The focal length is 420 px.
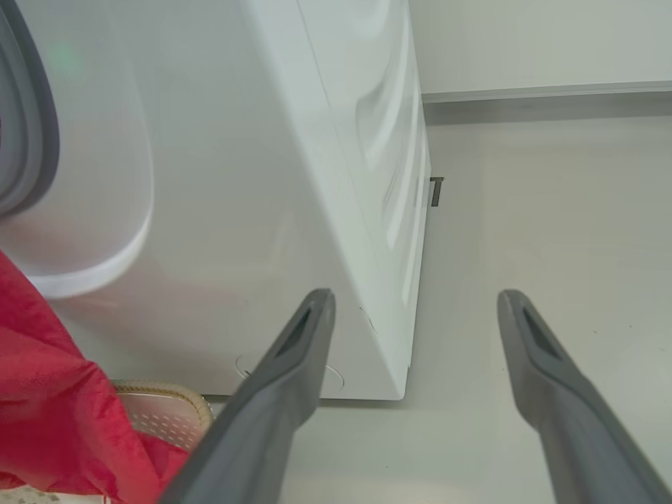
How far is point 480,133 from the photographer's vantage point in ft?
2.491

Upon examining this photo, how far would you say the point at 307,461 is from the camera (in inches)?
16.86

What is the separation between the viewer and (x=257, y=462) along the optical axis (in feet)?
0.211

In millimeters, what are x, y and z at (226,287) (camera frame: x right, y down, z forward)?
(-78, 27, 316)

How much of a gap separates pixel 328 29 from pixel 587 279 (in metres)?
0.434

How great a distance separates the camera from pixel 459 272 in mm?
545

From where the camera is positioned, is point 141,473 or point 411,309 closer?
point 141,473

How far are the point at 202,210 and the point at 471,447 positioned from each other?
0.329 m

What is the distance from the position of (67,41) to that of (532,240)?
529mm

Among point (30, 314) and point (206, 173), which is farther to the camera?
point (30, 314)

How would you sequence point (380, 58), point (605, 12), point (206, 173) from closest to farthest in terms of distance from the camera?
point (206, 173) < point (380, 58) < point (605, 12)

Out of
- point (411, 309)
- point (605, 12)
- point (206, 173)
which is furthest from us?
point (605, 12)

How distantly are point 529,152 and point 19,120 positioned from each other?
673 millimetres

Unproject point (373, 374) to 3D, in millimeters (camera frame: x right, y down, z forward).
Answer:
(35, 116, 386)

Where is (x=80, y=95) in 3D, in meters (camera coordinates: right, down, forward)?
(-0.134, -0.083, 0.239)

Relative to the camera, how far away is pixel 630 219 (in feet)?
1.739

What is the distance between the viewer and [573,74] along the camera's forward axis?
661mm

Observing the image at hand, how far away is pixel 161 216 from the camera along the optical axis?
27.1 centimetres

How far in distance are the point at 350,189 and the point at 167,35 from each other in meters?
0.132

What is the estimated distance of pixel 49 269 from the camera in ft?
1.230

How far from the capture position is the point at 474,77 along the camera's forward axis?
708 mm

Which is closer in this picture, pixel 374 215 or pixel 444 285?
pixel 374 215

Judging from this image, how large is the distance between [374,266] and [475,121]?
587 millimetres
